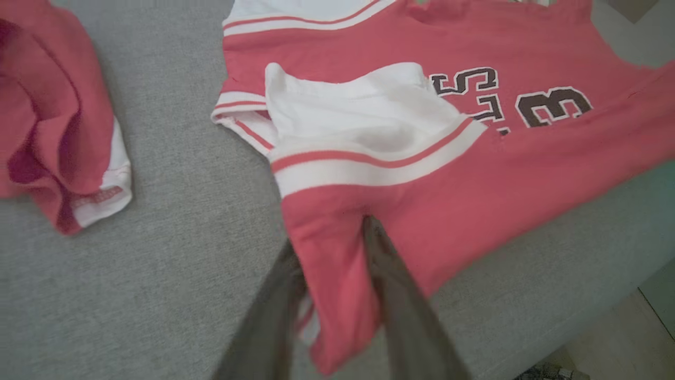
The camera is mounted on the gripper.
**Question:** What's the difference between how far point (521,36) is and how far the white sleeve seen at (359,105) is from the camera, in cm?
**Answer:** 8.2 cm

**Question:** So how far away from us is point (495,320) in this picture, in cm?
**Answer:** 15.5 cm

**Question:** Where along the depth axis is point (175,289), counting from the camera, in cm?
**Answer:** 12.3 cm

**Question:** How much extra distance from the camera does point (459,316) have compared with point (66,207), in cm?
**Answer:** 3.2 cm

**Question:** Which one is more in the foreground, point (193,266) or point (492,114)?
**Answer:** Point (193,266)

